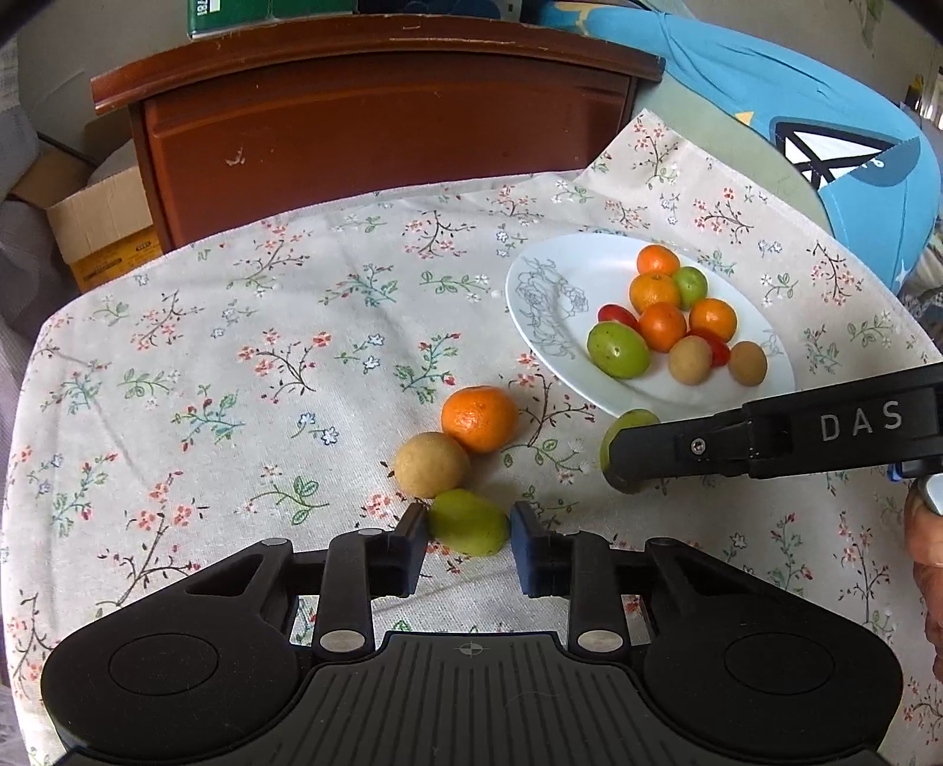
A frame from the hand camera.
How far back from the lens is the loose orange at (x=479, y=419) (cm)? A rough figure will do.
18 centimeters
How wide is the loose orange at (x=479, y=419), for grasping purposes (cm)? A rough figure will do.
3 centimeters
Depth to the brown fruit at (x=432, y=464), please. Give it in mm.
167 millimeters
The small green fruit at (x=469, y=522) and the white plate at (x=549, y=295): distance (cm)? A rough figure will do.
17 centimeters
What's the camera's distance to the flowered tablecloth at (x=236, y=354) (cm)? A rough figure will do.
22 centimeters
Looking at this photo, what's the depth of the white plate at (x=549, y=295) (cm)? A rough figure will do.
27 centimeters
